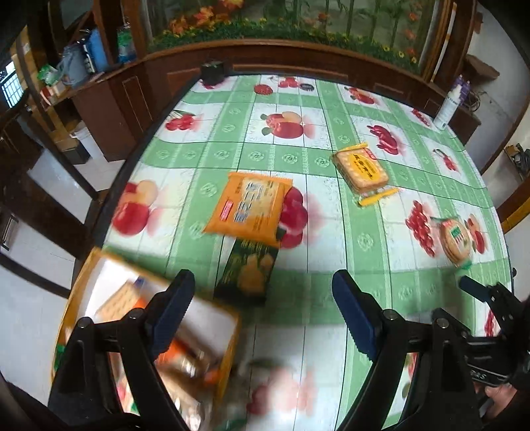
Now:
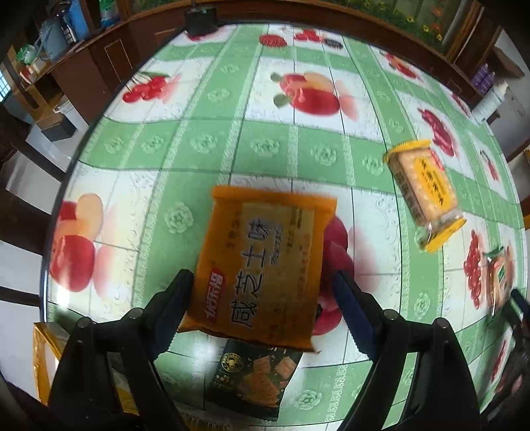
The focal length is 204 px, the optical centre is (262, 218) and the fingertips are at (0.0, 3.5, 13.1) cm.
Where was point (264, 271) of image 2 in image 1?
[252, 202]
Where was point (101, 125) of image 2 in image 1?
[153, 142]
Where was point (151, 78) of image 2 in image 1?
[182, 115]
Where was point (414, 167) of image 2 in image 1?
[348, 159]
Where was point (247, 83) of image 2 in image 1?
[246, 120]
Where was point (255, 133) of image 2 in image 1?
[250, 149]
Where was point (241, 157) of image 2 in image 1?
[243, 161]
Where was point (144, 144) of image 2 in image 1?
[184, 154]
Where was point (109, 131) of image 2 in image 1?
[159, 146]
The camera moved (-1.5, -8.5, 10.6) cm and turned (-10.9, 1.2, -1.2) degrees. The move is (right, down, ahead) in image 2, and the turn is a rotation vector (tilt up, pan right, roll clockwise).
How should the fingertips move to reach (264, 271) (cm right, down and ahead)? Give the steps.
Same point in image 1: (252, 202)
Lens distortion: small
Corrected for the turn = (252, 202) rotated by (10.9, -1.2, 1.2) degrees = (248, 162)
Parallax in y = 162 - 271 = -109 px
Pixels from centre = 162 - 218 = -56 px
Depth = (focal length * move down - pixels from centre * move ahead) / parallax = (204 * (-8.5) - (-56) * 10.6) / (-109) = (-1734 - (-593.6)) / (-109) = -1140.4 / (-109) = 10.5 cm
Right of the camera = (x - centre x) * depth / focal length = (264 - 262) * 10.5 / 204 = 0.1 cm
Down from the camera = (y - centre y) * depth / focal length = (271 - 218) * 10.5 / 204 = 2.7 cm
Offset = (right, down, depth) - fingertips = (0.1, 2.7, 10.5) - (0.0, 3.5, 13.1) = (0.1, -0.8, -2.6) cm
If I closed now, would that point be between the fingertips? maybe
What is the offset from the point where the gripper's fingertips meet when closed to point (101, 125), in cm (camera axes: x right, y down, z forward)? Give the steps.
Same point in image 1: (153, 142)
Lens distortion: too large to triangulate
Depth ≈ 14.7 cm
Right of the camera ≈ -16.9 cm
Down from the camera ≈ -9.8 cm
Offset = (right, down, depth) - fingertips = (-16.9, -9.8, 14.7) - (0.0, 3.5, 13.1) = (-16.9, -13.3, 1.6) cm
If I closed now, would that point be between the fingertips? no
